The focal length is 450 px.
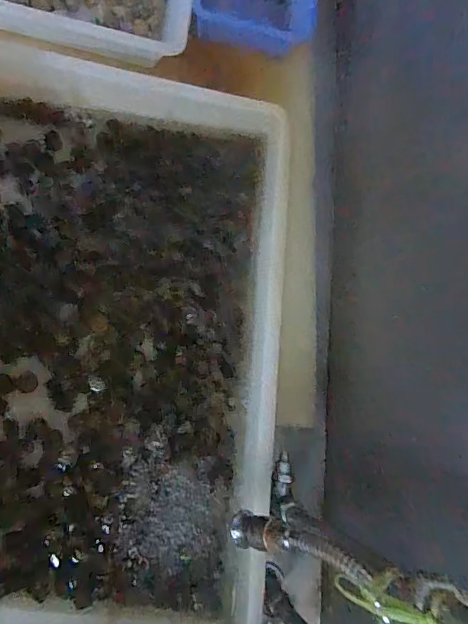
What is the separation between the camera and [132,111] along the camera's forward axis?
54.9 cm

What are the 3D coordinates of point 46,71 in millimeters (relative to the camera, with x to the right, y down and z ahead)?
(-226, -282, 489)

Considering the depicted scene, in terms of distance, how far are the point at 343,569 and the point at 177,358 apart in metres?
0.271

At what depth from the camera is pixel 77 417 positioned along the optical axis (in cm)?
48.2

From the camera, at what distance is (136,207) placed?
0.545m

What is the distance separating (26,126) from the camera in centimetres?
52.0

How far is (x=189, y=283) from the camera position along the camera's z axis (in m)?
0.536

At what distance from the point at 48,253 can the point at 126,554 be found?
13.65 inches

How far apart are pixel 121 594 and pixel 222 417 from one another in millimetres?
210

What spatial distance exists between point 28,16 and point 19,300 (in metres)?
0.346

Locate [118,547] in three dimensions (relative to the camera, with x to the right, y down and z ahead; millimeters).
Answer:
(-129, 249, 461)

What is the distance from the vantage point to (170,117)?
559 millimetres

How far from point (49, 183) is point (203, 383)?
0.311 meters

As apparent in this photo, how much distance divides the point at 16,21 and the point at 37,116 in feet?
0.371

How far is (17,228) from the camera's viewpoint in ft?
1.635

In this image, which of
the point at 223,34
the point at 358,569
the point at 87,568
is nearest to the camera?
the point at 358,569

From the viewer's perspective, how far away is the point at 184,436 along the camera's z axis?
0.499m

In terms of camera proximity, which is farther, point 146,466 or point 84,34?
point 84,34

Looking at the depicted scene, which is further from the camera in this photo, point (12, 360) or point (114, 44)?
point (114, 44)

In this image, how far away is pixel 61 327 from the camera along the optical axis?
0.495 meters

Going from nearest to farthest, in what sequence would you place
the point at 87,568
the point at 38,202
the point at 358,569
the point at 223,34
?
the point at 358,569, the point at 87,568, the point at 38,202, the point at 223,34

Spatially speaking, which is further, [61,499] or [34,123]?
[34,123]

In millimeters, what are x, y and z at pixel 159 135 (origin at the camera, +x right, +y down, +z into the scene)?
(-105, -228, 565)
